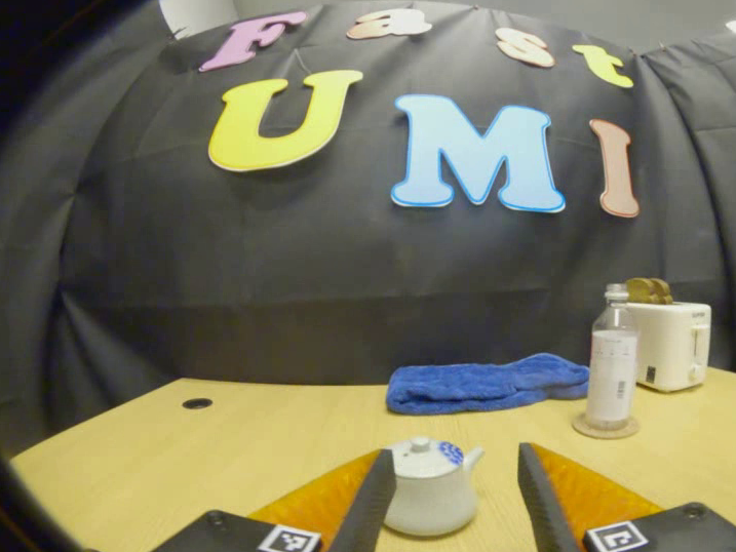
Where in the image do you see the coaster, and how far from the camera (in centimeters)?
(607, 429), 28.2 centimeters

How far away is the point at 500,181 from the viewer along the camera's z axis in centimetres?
61.7

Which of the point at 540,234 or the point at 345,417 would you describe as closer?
the point at 345,417

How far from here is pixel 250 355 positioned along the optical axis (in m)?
0.63

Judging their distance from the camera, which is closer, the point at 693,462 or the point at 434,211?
the point at 693,462

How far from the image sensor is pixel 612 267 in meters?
0.58

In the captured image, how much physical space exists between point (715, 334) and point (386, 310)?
0.85 metres

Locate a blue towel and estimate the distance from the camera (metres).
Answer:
[483,384], 0.479 metres

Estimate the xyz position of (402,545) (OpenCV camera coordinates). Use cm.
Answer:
(0.7, 22.5, 16.6)

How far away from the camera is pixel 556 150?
0.62 metres

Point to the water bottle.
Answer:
(613, 360)

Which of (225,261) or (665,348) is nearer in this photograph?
(665,348)

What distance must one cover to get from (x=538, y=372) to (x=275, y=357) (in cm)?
50.9

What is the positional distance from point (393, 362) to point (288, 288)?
0.851 feet

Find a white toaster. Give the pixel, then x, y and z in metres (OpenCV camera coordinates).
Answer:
(669,344), at (0.470, 0.114, 0.345)

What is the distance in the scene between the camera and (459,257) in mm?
612

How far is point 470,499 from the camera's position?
18.7 centimetres

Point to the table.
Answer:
(206, 465)

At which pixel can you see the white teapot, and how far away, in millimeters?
[431, 490], 179 millimeters

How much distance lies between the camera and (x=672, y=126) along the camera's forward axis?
0.55 metres

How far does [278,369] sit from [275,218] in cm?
33.9

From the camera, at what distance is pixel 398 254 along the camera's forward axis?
62.0 cm

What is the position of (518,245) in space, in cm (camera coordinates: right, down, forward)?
(29.7, -7.5, 60.4)
